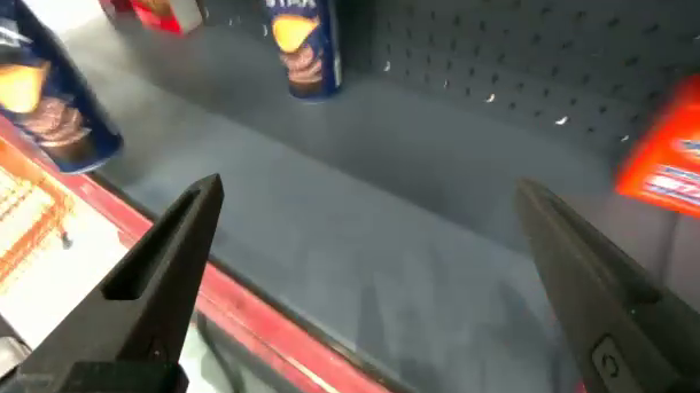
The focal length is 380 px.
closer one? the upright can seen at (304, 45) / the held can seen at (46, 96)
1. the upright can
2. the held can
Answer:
2
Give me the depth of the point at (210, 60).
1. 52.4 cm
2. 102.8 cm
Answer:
1
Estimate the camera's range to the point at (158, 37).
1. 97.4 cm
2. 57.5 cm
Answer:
2
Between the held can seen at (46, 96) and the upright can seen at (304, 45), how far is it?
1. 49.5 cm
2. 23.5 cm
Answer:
2
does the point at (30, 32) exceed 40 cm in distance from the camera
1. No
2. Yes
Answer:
1
